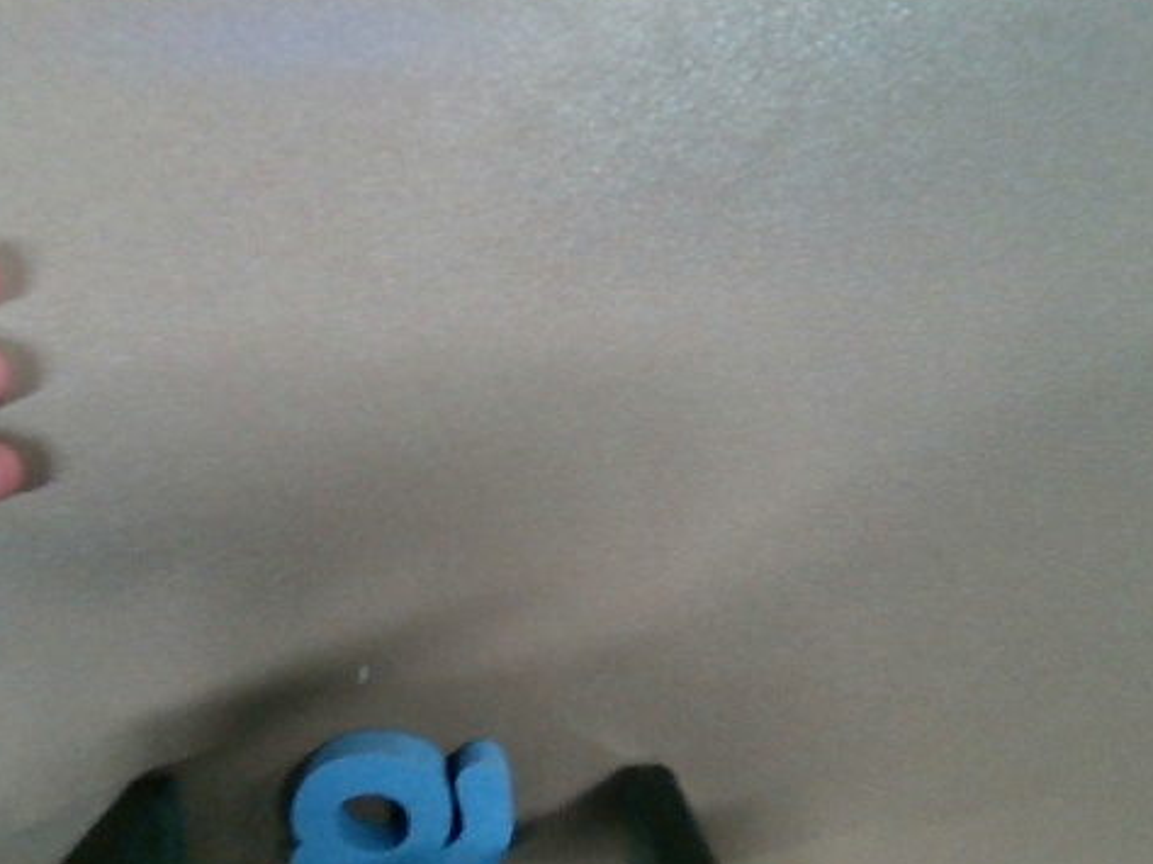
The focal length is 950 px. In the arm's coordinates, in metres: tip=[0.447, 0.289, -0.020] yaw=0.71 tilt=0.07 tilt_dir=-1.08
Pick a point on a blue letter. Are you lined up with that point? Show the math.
Blue letter: at (402, 814)
Spot straight below the gripper: (402, 797)
Offset right in the picture ≈ 0.002 m
Offset up in the picture ≈ 0.008 m
Picture right, in the arm's axes = (cos(yaw), sin(yaw)) = (cos(0.71), sin(0.71)) = (0.758, 0.652)
Picture up, in the arm's axes = (-sin(yaw), cos(yaw)) = (-0.652, 0.758)
Move = offset right × picture right + offset up × picture up = 0.002 × (0.758, 0.652) + 0.008 × (-0.652, 0.758) = (-0.004, 0.007) m
Target = tip + move = (0.447, 0.289) + (-0.004, 0.007) = (0.443, 0.296) m
Distance to move = √((-0.004)² + 0.007²) = 0.008 m
Lined up (within 0.02 m)? 0.008 < 0.02, so yes
